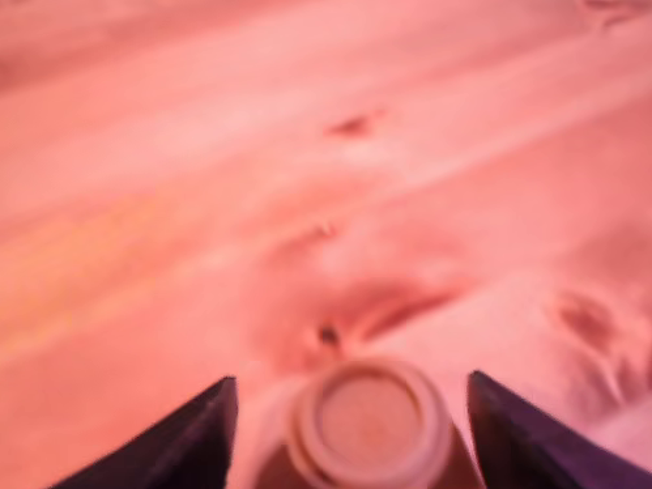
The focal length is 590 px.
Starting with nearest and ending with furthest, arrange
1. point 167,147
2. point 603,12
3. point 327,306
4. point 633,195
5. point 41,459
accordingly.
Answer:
point 41,459 → point 327,306 → point 633,195 → point 167,147 → point 603,12

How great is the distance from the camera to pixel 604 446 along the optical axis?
5.05 inches

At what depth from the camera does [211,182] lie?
7.52 inches

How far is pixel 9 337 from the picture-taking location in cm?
15.4

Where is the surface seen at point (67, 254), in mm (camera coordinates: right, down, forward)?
(-75, 3, 173)

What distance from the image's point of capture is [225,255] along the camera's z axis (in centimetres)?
17.0

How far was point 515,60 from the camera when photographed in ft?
0.752

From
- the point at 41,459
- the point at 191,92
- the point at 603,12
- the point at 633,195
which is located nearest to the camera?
the point at 41,459

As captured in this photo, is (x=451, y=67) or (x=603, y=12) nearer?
(x=451, y=67)

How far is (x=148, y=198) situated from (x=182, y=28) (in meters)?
0.105

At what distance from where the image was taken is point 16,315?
0.159 m

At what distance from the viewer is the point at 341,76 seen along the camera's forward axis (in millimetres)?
228

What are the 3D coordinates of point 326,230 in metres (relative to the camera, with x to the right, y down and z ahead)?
(0.000, -0.004, 0.174)

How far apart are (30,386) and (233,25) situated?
17.4cm

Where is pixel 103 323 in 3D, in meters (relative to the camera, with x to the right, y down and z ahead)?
(-0.059, 0.021, 0.156)

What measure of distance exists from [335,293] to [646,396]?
0.078 meters

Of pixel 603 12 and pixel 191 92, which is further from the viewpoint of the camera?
pixel 603 12

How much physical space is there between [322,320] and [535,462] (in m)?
0.073

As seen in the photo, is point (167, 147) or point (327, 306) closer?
point (327, 306)

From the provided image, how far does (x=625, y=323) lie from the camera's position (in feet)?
0.488

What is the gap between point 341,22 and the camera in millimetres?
254

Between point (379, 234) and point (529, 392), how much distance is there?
61 millimetres

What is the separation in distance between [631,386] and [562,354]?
0.016 metres
